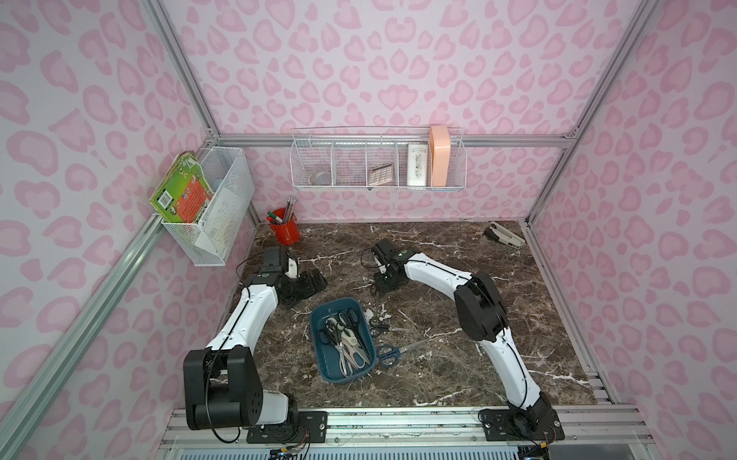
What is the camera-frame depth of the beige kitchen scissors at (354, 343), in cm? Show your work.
Physical span ~ 15.8 cm
Edges: (337, 323), (371, 363)
Apparent span = sqrt((371 - 337)**2 + (363 - 323)**2) = 52 px
Focal length ~ 290 px
Depth = focal length * physical span / apparent span = 290 * 15.8 / 52 = 88.1 cm
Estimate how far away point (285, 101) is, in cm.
89.6
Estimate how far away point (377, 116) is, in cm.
93.3
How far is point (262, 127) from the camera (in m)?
0.953
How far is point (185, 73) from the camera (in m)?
0.796
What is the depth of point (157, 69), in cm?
73.3
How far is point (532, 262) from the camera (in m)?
1.095
